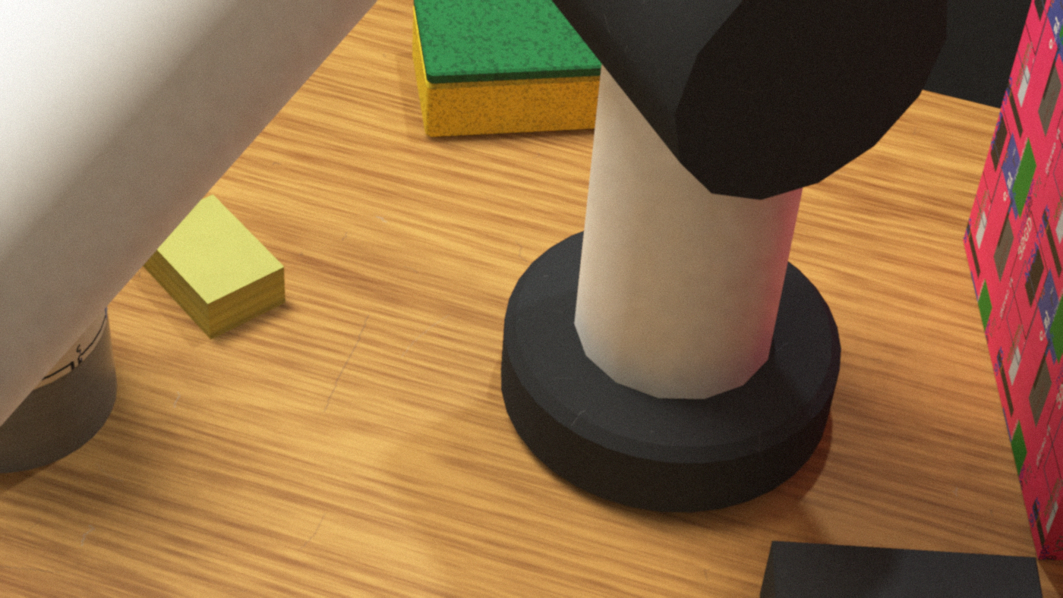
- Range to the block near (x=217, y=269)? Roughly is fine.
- 77 centimetres
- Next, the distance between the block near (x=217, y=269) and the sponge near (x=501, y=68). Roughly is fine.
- 15 centimetres
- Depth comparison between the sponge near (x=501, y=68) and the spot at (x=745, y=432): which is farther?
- the sponge near (x=501, y=68)
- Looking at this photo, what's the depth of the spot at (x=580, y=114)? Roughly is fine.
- 86 centimetres
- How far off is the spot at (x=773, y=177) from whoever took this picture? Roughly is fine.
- 62 centimetres
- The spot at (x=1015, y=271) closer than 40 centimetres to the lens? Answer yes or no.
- no
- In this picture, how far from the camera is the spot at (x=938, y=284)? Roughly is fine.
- 81 centimetres
